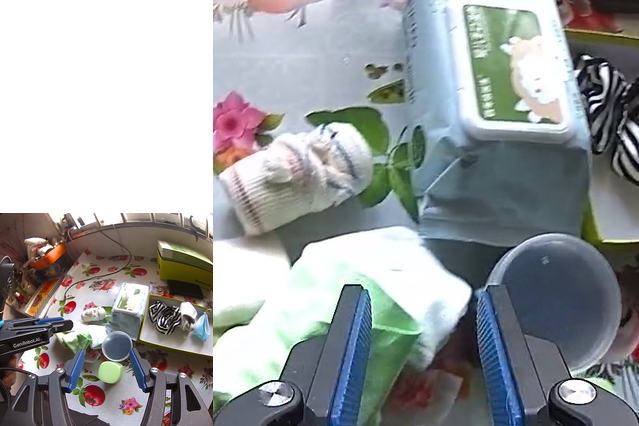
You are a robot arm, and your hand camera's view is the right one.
The range from the camera to the sock ball at pixel (297,176) is 9.4 in.
In reality, the sock ball at pixel (297,176) is 1.7 in wide.
The actual length of the sock ball at pixel (297,176) is close to 3.1 in.
